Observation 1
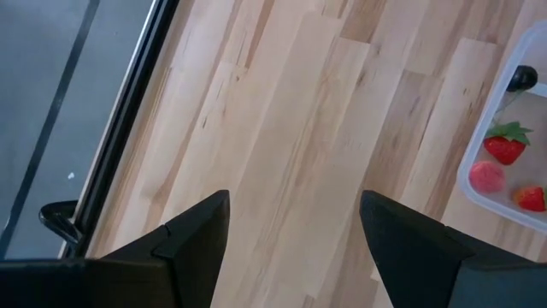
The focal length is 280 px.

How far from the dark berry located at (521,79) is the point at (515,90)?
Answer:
I'd say 0.5 inches.
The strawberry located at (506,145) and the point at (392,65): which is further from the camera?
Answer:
I'd go with the point at (392,65).
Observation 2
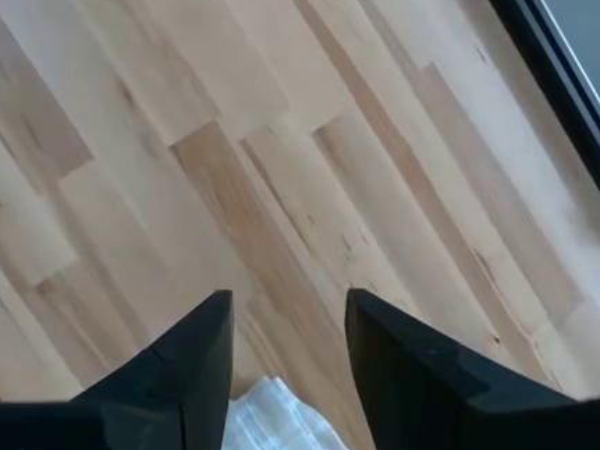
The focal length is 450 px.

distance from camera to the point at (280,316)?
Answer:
It's roughly 12.5 inches from the lens.
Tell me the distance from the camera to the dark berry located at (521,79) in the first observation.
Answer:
Close to 10.3 inches.
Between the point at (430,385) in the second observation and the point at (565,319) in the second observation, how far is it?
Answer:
Estimated: 14.7 inches.
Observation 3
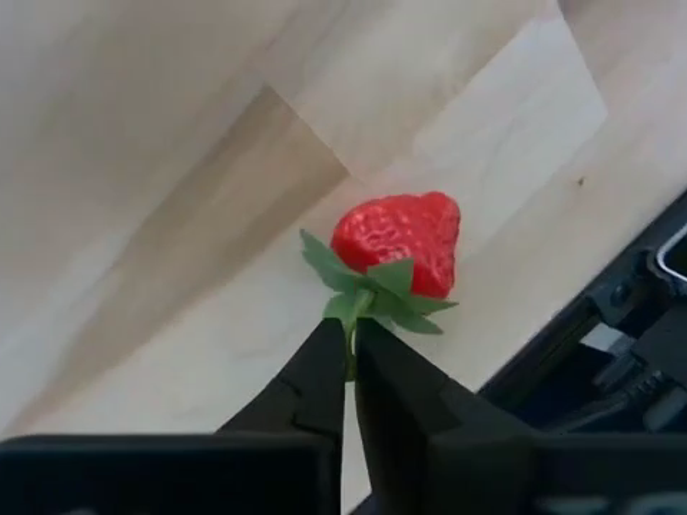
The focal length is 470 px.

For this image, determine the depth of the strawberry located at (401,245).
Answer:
4.7 inches or so.
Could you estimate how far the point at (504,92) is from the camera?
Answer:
Around 5.1 inches.
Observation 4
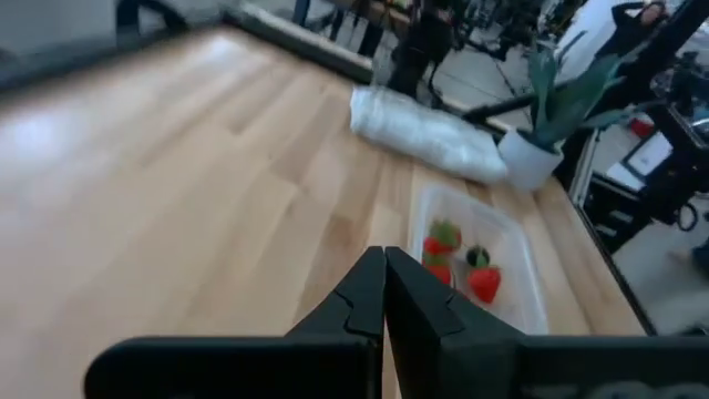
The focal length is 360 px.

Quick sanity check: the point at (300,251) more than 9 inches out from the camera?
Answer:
Yes
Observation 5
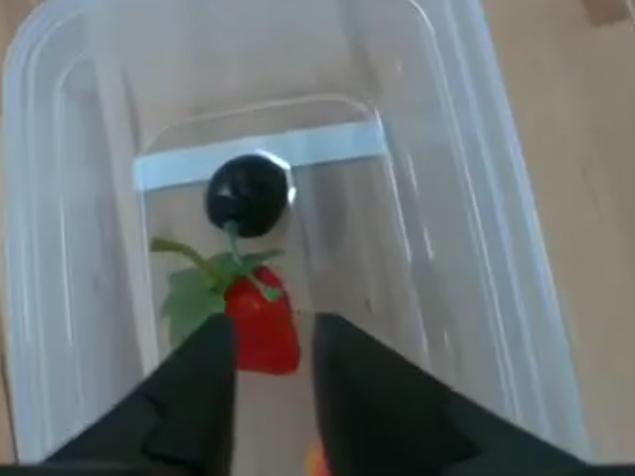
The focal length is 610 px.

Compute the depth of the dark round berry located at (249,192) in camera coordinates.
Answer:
That's 7.1 inches.
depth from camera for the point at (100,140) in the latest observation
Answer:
I'd estimate 8.0 inches.
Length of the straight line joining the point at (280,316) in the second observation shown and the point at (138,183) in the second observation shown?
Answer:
5.3 inches or so.
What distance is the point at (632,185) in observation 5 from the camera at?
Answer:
Roughly 7.9 inches from the viewpoint.
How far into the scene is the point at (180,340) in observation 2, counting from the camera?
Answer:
Depth: 3.0 inches.
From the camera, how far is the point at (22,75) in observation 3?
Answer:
Depth: 3.5 inches.
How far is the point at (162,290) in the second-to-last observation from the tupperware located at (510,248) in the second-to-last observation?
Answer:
Looks like 13.1 inches.
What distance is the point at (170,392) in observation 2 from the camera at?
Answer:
Looks like 2.3 inches.
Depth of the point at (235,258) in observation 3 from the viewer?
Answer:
Close to 4.7 inches.
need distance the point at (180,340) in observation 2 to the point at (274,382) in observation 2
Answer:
I'd say 9.5 inches.
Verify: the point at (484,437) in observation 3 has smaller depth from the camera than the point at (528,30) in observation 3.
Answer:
Yes
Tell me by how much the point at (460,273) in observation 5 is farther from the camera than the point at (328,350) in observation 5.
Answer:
The gap is 4.1 inches.
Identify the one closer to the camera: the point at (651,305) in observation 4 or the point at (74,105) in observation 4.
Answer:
Pretty sure it's the point at (74,105) in observation 4.
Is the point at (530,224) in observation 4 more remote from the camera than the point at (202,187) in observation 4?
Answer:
Yes
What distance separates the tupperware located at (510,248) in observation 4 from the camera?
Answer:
The depth is 15.3 inches.
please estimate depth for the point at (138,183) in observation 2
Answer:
Roughly 11.6 inches from the viewpoint.
